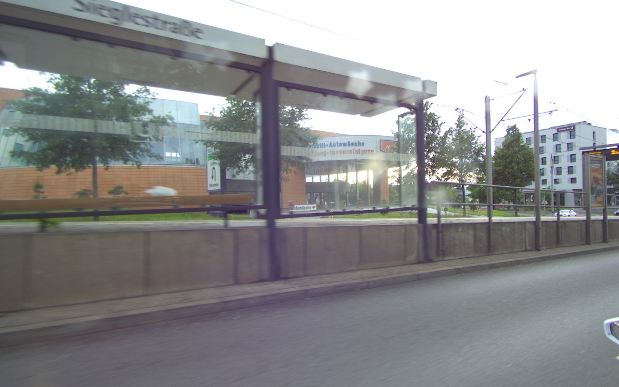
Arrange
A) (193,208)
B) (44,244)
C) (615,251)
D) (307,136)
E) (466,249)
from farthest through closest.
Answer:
(307,136) → (615,251) → (466,249) → (193,208) → (44,244)

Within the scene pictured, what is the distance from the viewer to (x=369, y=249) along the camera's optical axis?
616 centimetres

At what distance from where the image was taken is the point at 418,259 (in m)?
6.87

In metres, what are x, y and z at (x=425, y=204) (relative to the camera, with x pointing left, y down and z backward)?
(-2.48, 0.19, -6.95)

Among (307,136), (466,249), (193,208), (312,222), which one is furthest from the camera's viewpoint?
(307,136)

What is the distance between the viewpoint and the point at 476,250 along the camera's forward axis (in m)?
7.99

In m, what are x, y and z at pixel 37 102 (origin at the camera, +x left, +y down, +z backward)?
(15.49, -5.06, -17.95)

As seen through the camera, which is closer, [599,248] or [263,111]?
[263,111]

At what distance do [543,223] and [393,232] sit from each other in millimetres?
6297

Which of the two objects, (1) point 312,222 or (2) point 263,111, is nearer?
(2) point 263,111

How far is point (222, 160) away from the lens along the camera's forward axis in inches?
1002

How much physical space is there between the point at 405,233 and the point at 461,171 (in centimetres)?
3742

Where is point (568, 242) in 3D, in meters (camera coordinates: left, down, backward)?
(-8.56, 1.49, -10.57)

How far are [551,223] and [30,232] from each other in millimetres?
12446

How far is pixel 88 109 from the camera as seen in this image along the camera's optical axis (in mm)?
18358

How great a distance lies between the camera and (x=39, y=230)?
410 centimetres

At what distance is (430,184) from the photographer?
6978 millimetres

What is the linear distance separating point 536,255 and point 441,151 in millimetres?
29868

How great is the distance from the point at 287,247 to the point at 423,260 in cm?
332

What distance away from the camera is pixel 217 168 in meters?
30.9

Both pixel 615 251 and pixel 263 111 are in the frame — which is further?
pixel 615 251

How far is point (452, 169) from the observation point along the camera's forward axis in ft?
134

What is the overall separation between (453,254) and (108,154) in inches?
822
